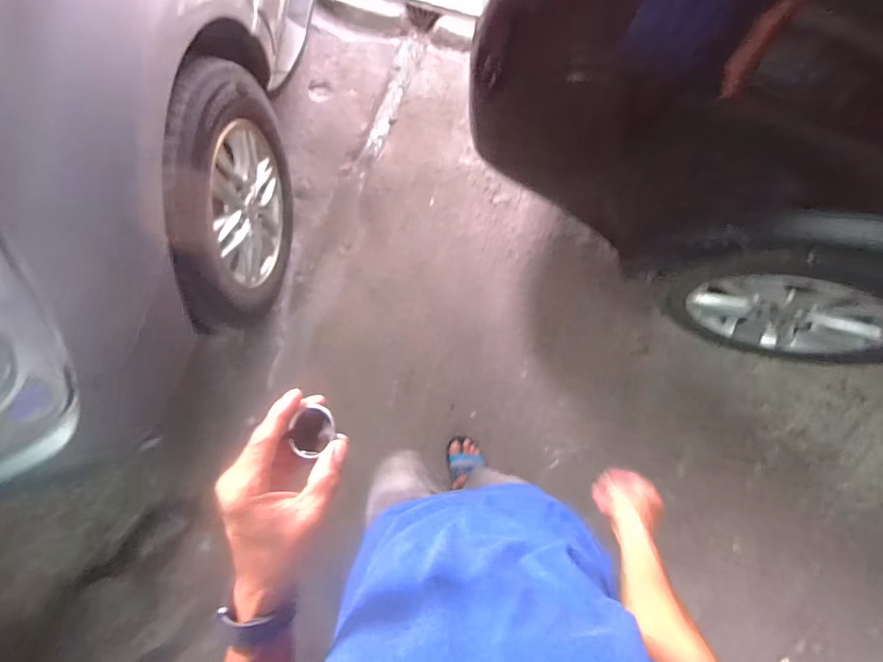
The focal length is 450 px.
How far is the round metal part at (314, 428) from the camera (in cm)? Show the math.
Edge pixels: (310, 402), (310, 459)
Physical size ≈ 4.5 cm
Apparent size = 459 - 402 = 57 px
Distance from the camera = focal length * physical size / apparent size = 450 * 4.5 / 57 = 35.5 cm
